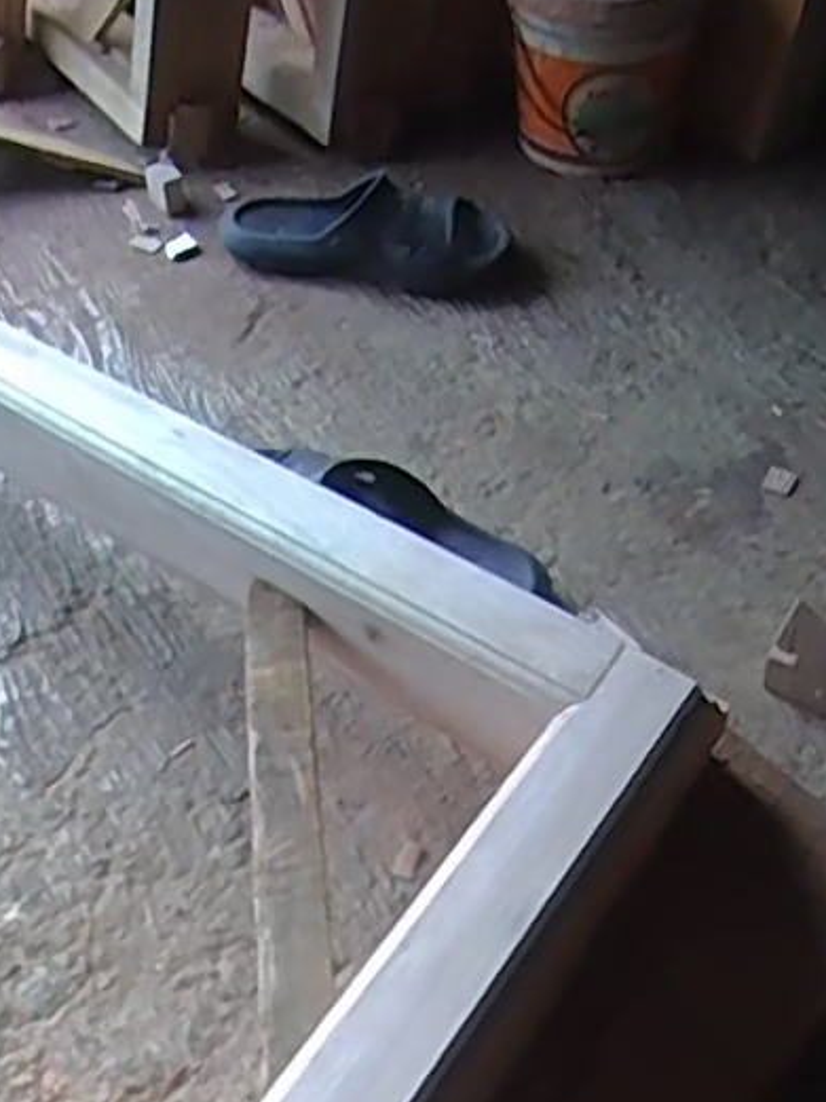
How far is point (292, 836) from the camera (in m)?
0.630
